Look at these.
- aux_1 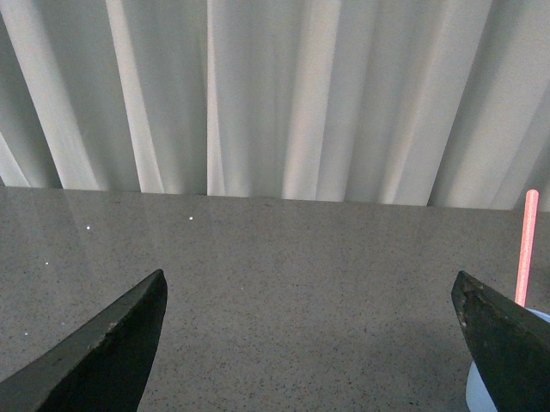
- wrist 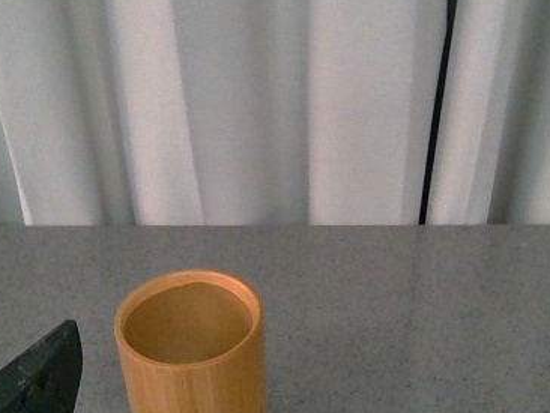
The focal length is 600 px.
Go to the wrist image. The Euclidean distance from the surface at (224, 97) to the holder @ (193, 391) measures 34.0 cm.
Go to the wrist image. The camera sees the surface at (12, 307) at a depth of 53.4 cm.
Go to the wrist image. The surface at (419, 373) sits 46.2 cm from the camera.
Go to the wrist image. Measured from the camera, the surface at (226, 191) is 63.6 cm away.
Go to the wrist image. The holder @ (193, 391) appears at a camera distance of 30.3 cm.
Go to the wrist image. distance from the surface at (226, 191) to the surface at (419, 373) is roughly 27.9 cm
